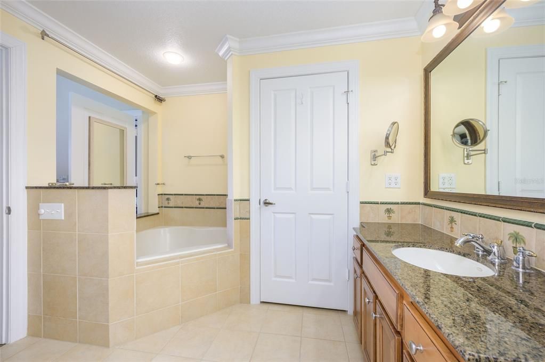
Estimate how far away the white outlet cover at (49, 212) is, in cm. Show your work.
Edge pixels: (38, 211), (64, 211)
Physical size ≈ 17.8 cm
Size in pixels = 64 - 38 = 26 px
Focal length ≈ 220 px
Distance from the camera = focal length * physical size / size in pixels = 220 * 17.8 / 26 = 150.6 cm
